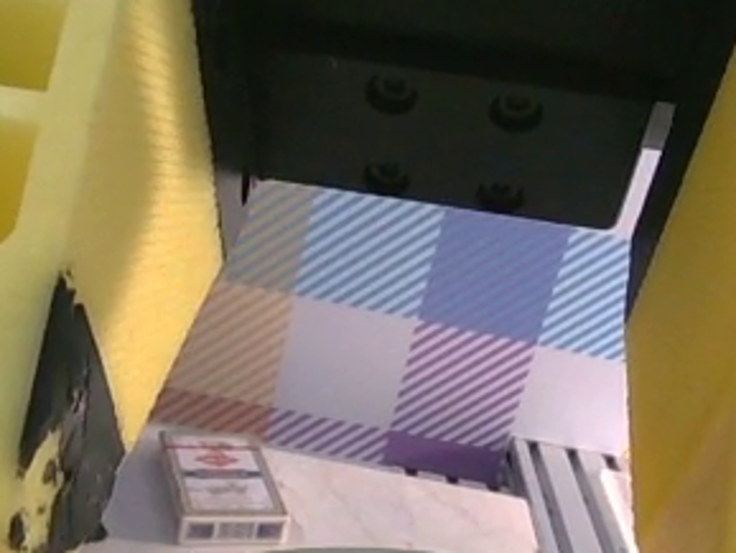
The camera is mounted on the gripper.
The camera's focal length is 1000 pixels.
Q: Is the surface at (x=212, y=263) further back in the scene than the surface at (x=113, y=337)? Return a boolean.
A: True
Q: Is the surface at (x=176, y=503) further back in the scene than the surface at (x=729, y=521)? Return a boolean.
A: True
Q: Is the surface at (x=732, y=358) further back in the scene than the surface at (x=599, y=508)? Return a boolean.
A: False
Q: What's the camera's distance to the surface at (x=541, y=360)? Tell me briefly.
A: It's 71.5 cm away.
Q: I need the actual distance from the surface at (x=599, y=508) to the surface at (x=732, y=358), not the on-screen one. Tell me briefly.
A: Looks like 62.3 cm.
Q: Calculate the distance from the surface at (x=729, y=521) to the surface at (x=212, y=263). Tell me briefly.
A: Just about 7.3 cm.
